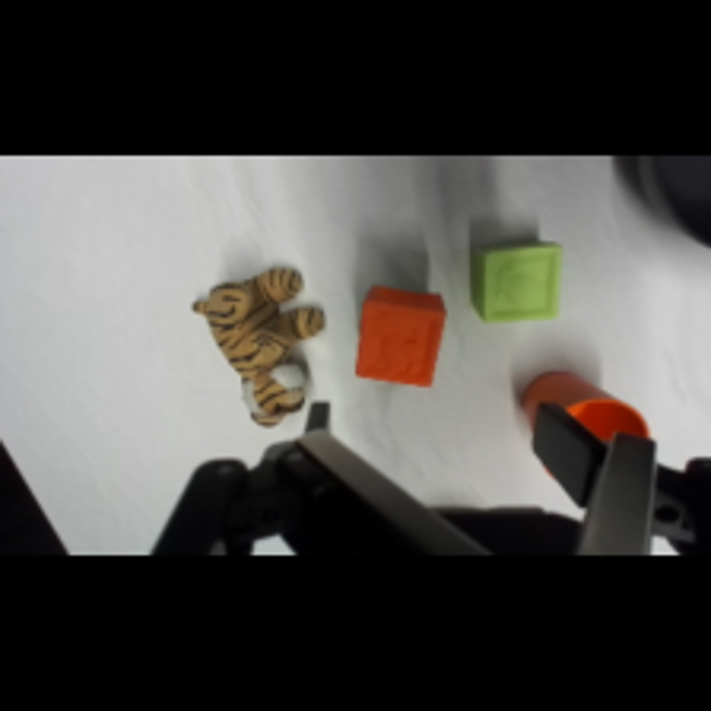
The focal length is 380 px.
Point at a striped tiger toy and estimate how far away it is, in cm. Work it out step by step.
Position in the image: (245, 318)
Opposite edges: (244, 283), (303, 396)
Apparent span = √((303 - 244)² + (396 - 283)²) = 127 px
Real span ≈ 11.0 cm
Depth = focal length · real span / apparent span = 380 · 11.0 / 127 = 32.9 cm
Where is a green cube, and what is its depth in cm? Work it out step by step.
Position in the image: (518, 284)
Opposite edges: (517, 249), (517, 318)
Apparent span = 318 - 249 = 69 px
Real span ≈ 5.2 cm
Depth = focal length · real span / apparent span = 380 · 5.2 / 69 = 28.6 cm
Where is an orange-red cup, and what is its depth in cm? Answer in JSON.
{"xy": [572, 392], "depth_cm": 29.9}
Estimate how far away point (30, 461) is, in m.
0.46
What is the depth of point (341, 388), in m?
0.38
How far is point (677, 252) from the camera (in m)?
0.31
